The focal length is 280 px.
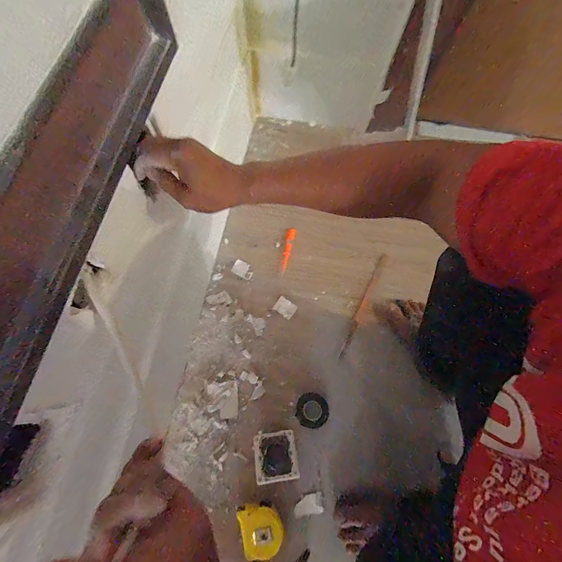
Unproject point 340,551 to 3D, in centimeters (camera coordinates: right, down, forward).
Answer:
(10.7, 48.9, 51.0)

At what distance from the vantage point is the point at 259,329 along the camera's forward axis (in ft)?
2.127

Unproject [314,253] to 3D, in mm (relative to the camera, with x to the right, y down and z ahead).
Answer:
(85, -70, 718)

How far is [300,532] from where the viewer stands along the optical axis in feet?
1.724

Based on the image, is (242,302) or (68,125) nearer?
(68,125)

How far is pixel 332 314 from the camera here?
66.6 centimetres

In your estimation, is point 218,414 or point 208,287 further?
point 208,287

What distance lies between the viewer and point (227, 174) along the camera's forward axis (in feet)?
1.179

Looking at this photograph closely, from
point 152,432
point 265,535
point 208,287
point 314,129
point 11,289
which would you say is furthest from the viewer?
point 314,129

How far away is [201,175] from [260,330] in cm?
38.8

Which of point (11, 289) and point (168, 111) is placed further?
point (168, 111)

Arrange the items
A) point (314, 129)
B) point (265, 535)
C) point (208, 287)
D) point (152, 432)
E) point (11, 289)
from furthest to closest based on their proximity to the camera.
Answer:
1. point (314, 129)
2. point (208, 287)
3. point (152, 432)
4. point (265, 535)
5. point (11, 289)

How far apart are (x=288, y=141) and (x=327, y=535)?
932mm

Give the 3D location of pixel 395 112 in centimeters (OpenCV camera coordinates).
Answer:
(30.2, -44.5, 74.5)

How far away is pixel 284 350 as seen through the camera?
2.095ft

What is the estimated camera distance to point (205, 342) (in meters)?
0.638

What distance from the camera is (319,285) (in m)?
0.690

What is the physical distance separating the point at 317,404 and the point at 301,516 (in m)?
0.201

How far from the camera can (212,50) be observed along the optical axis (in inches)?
26.57

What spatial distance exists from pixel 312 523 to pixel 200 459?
24.5 cm

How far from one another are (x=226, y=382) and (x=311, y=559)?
1.144 feet

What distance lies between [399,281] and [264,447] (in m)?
0.478

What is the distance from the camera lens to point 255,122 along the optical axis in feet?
2.665
